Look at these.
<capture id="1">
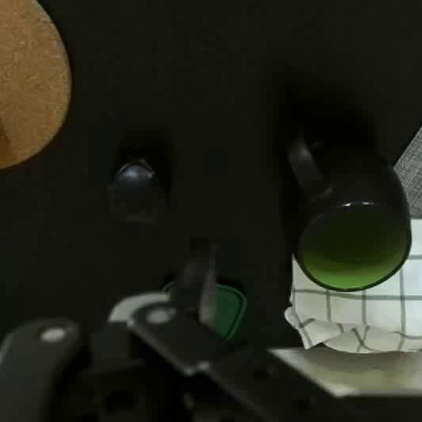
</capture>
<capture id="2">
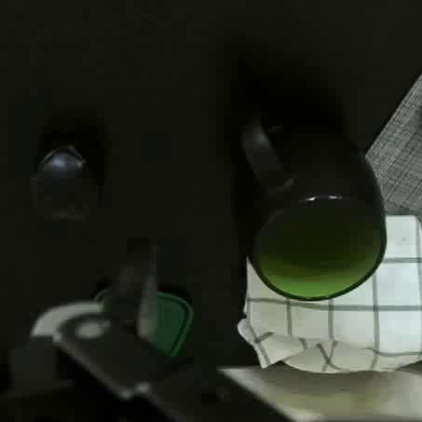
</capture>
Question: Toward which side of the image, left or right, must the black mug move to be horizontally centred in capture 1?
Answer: left

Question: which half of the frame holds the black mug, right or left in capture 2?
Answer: right

